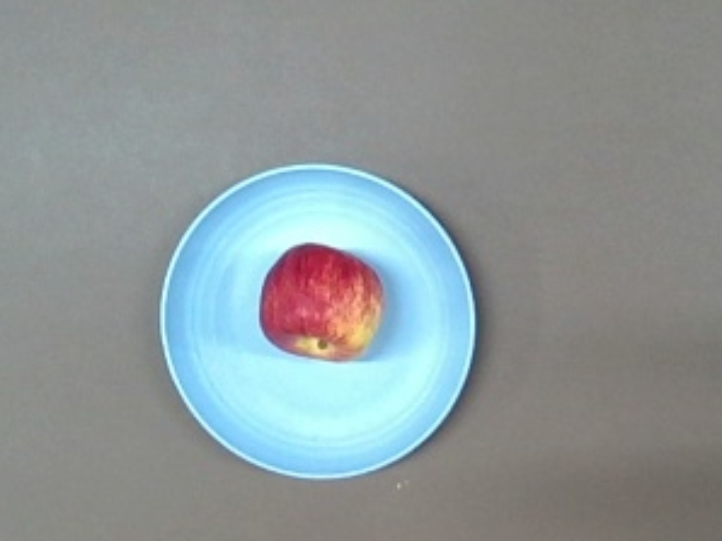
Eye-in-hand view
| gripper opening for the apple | 7.1 cm. |
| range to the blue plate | 61.0 cm. |
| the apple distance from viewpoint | 53.1 cm. |
